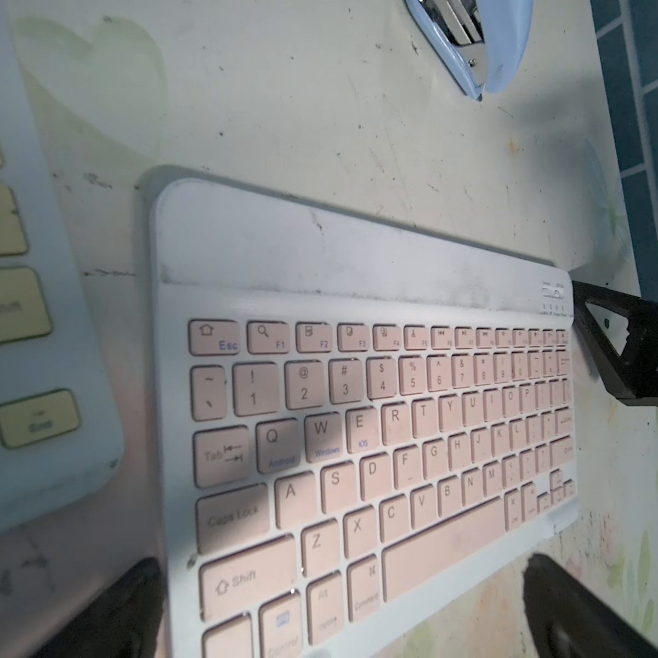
The side-to-side move that centers the gripper on the pink keypad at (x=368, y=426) is 9 millimeters to the right.
